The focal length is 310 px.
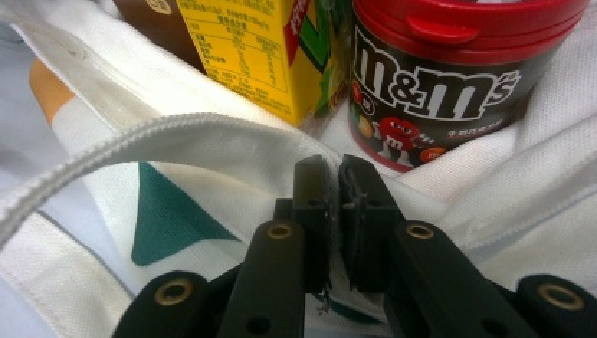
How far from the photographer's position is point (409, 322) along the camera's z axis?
6.3 centimetres

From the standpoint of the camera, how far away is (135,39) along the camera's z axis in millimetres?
123

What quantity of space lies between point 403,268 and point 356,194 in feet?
0.073

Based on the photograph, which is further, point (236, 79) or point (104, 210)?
point (104, 210)

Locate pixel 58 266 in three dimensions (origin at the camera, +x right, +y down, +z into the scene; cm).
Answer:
(-9.2, 3.8, 12.0)

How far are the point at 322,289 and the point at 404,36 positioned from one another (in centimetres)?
7.2

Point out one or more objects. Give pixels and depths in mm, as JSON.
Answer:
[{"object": "tub", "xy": [440, 76], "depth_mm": 91}, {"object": "yellow carton", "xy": [248, 46], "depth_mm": 102}]

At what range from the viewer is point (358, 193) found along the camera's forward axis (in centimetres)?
7.8

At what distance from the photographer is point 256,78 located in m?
0.111

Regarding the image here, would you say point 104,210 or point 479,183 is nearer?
point 479,183

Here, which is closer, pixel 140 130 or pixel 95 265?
pixel 140 130

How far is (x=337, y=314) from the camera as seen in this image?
0.085m

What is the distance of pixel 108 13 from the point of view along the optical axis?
0.465 feet

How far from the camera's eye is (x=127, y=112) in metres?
0.103

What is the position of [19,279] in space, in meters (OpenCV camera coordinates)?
(-0.106, 0.042, 0.118)

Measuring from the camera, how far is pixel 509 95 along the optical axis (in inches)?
3.82

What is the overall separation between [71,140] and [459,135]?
0.526 feet

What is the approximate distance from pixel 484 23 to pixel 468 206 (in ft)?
0.160
